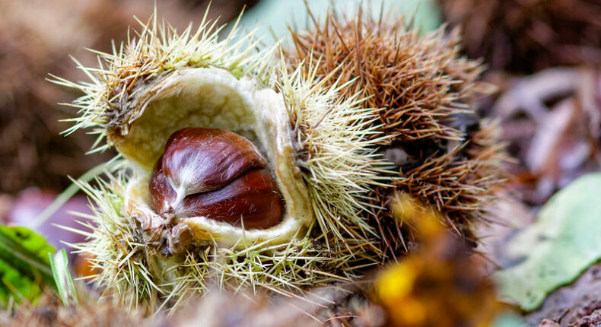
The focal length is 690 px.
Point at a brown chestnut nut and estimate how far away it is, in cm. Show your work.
Pixel: (214, 179)
Opposite edges: (157, 163), (281, 202)
Apparent span = √((281 − 157)² + (202 − 163)²) = 130 px
True span ≈ 2.8 cm
Depth = focal length × true span ÷ apparent span = 690 × 2.8 ÷ 130 = 14.9 cm
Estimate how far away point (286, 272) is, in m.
0.148
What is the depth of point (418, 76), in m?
0.168
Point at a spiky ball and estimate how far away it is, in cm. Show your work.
Pixel: (412, 111)
Opposite edges: (335, 15), (483, 218)
Apparent span = √((483 − 335)² + (218 − 15)²) = 251 px
True span ≈ 6.1 cm
Depth = focal length × true span ÷ apparent span = 690 × 6.1 ÷ 251 = 16.8 cm
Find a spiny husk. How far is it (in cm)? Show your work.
Pixel: (315, 159)
Opposite edges: (71, 129), (372, 204)
Apparent span = √((372 − 71)² + (204 − 129)²) = 310 px
True span ≈ 6.8 cm
Depth = focal length × true span ÷ apparent span = 690 × 6.8 ÷ 310 = 15.1 cm
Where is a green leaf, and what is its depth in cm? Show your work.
Pixel: (63, 277)
Opposite edges: (56, 252), (71, 304)
Apparent span = √((71 − 56)² + (304 − 252)²) = 54 px
True span ≈ 1.3 cm
Depth = focal length × true span ÷ apparent span = 690 × 1.3 ÷ 54 = 16.6 cm
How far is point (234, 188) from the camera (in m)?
0.148
